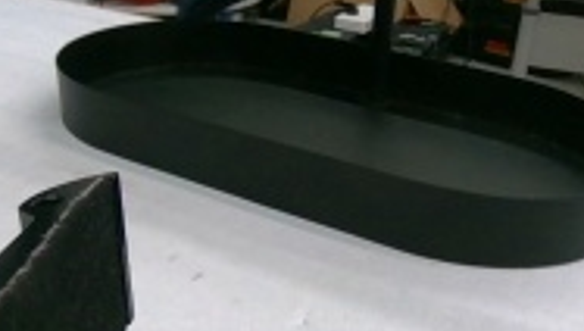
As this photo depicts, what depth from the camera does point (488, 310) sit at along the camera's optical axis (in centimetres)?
22.1

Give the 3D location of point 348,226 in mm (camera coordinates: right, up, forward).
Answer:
(22, -24, 261)

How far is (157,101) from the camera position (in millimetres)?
383

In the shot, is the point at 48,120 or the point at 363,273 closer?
the point at 363,273

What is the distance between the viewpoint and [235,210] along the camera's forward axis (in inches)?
10.83

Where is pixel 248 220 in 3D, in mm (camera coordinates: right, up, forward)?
(-17, -22, 269)

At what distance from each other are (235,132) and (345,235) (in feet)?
0.195

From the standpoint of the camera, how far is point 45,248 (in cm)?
7.5

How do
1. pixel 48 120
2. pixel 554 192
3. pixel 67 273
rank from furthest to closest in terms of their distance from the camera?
pixel 48 120 > pixel 554 192 > pixel 67 273

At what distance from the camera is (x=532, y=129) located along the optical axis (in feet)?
1.174

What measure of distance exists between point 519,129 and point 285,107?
0.424ft

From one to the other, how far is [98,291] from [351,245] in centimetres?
17.4

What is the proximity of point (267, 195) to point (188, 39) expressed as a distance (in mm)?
191

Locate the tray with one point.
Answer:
(348,145)

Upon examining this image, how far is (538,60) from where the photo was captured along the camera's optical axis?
180.3cm

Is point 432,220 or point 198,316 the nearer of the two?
point 198,316

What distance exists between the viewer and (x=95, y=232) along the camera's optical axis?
0.292ft

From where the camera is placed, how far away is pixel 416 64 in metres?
0.383
